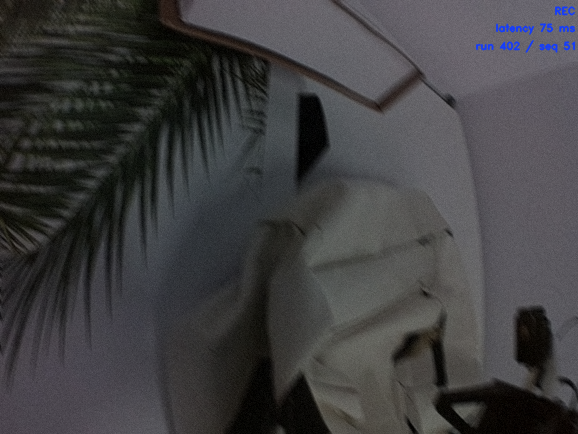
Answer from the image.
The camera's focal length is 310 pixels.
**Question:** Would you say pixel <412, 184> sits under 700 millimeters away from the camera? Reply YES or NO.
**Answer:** YES.

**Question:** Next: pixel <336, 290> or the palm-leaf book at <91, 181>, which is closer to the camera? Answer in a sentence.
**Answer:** The palm-leaf book at <91, 181> is the nearer one.

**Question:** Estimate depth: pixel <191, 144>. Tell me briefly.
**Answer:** Looks like 130 millimeters.

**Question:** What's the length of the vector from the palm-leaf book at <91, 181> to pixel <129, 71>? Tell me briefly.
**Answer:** 51 millimeters or so.

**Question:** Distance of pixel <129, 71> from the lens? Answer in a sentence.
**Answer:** I'd say 113 millimeters.

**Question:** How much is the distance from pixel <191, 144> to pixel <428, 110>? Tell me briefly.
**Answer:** Somewhere around 435 millimeters.

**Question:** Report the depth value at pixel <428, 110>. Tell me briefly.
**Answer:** Looks like 439 millimeters.

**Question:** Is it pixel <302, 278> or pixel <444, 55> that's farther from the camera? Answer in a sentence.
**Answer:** Pixel <444, 55> is further away.

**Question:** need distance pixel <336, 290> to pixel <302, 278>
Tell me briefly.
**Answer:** Best guess: 63 millimeters.

